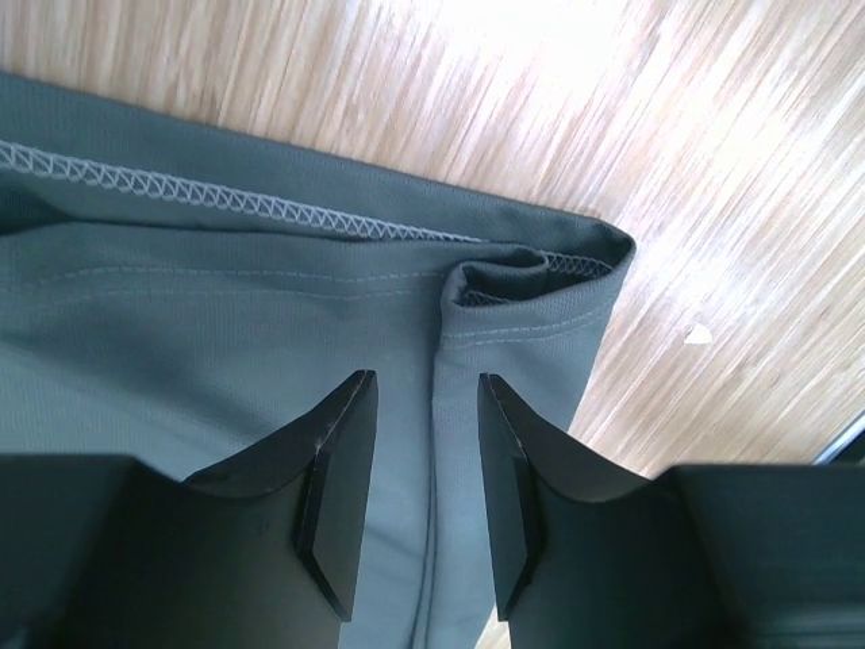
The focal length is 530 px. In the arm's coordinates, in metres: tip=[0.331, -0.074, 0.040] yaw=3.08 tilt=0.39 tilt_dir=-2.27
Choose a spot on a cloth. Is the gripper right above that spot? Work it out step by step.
Cloth: at (199, 276)
Spot straight below the gripper: (402, 325)
Offset right in the picture ≈ -0.058 m
Offset up in the picture ≈ 0.026 m
Picture right, in the arm's axes = (cos(yaw), sin(yaw)) = (cos(3.08), sin(3.08)) = (-0.998, 0.062)
Picture up, in the arm's axes = (-sin(yaw), cos(yaw)) = (-0.062, -0.998)
Move = offset right × picture right + offset up × picture up = -0.058 × (-0.998, 0.062) + 0.026 × (-0.062, -0.998) = (0.056, -0.030) m
New position = tip + move = (0.331, -0.074) + (0.056, -0.030) = (0.387, -0.104) m
Length of the move = √(0.056² + (-0.030)²) = 0.064 m
Lined up (within 0.02 m)? 0.064 ≥ 0.02, so no
